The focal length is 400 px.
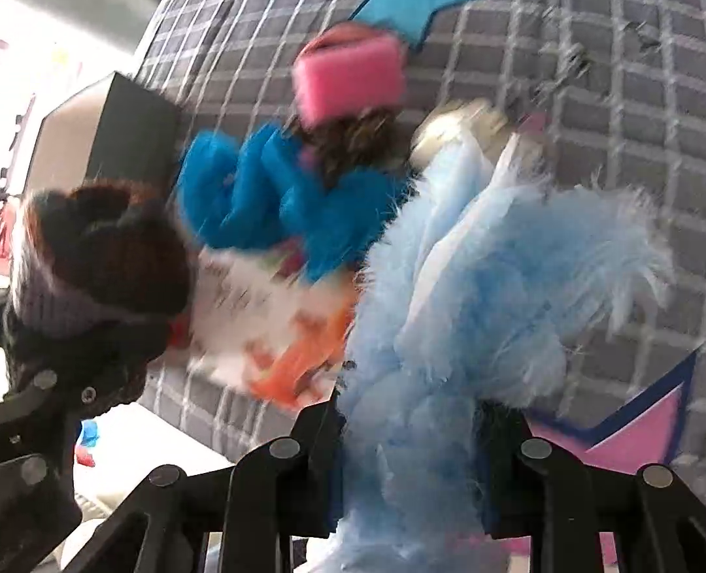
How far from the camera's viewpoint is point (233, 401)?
0.317 meters

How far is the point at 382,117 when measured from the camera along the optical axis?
0.253m

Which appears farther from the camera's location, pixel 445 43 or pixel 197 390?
pixel 197 390

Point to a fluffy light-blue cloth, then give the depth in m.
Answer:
(491, 293), 0.079 m

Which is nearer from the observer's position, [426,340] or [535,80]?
[426,340]

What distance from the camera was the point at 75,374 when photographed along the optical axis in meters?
0.088

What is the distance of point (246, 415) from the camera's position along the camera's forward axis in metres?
0.309

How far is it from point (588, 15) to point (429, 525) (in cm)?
33.6

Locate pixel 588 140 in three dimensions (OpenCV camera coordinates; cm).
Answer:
(15.2, -9.6, 21.8)

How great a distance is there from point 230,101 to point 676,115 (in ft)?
1.245

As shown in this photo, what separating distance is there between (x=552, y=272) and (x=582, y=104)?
0.723ft

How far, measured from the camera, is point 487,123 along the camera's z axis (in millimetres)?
221

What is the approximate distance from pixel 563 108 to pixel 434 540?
26.4 cm

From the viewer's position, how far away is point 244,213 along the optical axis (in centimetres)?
20.8

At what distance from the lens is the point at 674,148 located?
192mm

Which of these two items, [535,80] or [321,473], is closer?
[321,473]

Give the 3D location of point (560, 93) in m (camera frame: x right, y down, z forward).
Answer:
(0.139, -0.133, 0.227)

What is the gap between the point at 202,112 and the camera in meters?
0.363
